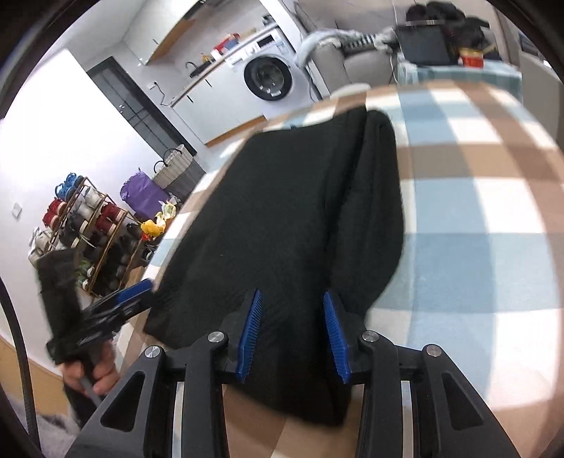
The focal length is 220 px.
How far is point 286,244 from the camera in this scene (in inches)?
6.39

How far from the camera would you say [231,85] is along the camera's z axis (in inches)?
72.51

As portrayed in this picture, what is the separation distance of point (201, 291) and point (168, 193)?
5.741 ft

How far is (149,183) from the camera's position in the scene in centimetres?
140.5

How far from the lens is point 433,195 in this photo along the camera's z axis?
161 millimetres

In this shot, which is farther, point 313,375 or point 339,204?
point 339,204

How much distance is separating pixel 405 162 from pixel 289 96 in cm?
204.1

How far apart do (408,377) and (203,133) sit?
3273mm

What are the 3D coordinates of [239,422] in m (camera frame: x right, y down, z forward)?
(-0.040, 0.143, 0.123)

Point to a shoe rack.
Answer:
(88,229)

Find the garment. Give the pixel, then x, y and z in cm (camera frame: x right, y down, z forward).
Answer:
(282, 218), at (-0.7, -2.0, 18.5)

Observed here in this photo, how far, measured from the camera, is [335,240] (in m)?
0.15

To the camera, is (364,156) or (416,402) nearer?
(416,402)

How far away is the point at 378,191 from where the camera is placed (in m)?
0.17

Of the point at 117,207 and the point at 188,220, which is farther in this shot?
the point at 117,207

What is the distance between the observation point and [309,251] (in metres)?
0.15

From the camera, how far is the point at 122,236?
1324 millimetres

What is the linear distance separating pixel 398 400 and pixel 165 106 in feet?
10.84

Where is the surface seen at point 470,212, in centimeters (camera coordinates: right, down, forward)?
(14.8, -2.4, 13.0)
